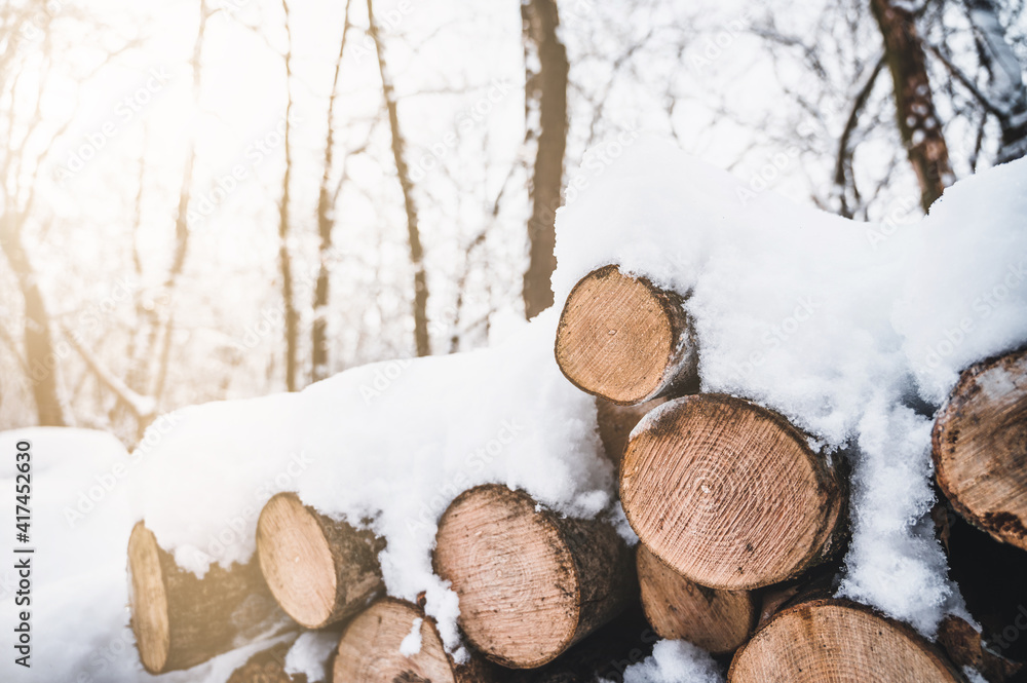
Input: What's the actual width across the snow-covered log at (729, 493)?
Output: 310 mm.
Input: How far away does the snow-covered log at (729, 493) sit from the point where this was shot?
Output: 763 mm.
